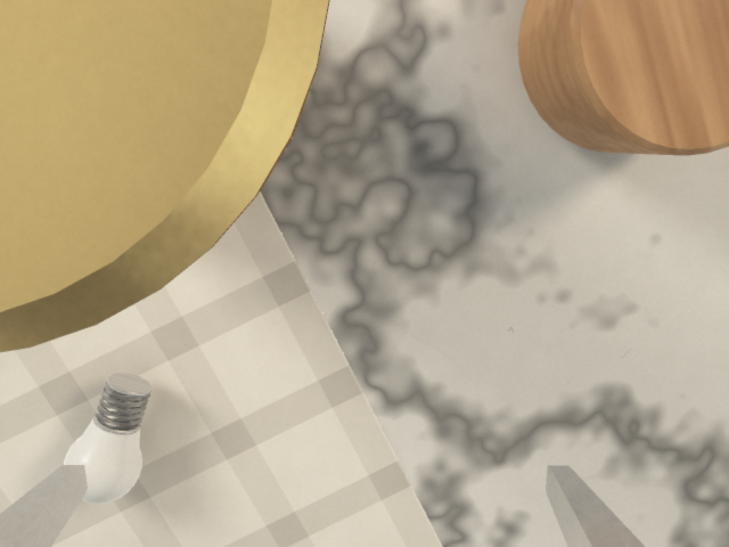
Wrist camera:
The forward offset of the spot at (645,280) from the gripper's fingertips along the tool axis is 81mm.
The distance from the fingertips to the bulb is 74mm.
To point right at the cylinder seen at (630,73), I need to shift 67mm to the right and 70mm up.
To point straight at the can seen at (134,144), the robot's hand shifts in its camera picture up.
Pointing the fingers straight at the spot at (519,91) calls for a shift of 50mm to the right and 67mm up.
